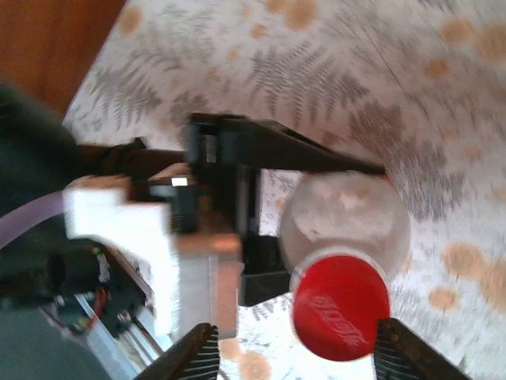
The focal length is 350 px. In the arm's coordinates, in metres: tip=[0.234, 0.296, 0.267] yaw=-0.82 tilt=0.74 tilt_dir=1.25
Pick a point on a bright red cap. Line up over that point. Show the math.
Bright red cap: pixel (341, 306)
Where the gripper would land: (304, 333)
Gap right in the image ≈ 0.011 m
Gap up in the image ≈ 0.007 m
Image right, in the arm's axes = (cos(yaw), sin(yaw)) = (cos(-0.82), sin(-0.82)) = (0.682, -0.731)
Image up, in the arm's axes = (-sin(yaw), cos(yaw)) = (0.731, 0.682)
Move = gap right * image right + gap up * image up = 0.011 * (0.682, -0.731) + 0.007 * (0.731, 0.682) = (0.013, -0.003) m
New position = tip + move = (0.234, 0.296) + (0.013, -0.003) = (0.247, 0.293) m
Length of the move = sqrt(0.013^2 + (-0.003)^2) = 0.013 m
Lined up before the move (within 0.02 m)? 0.013 < 0.02, so yes
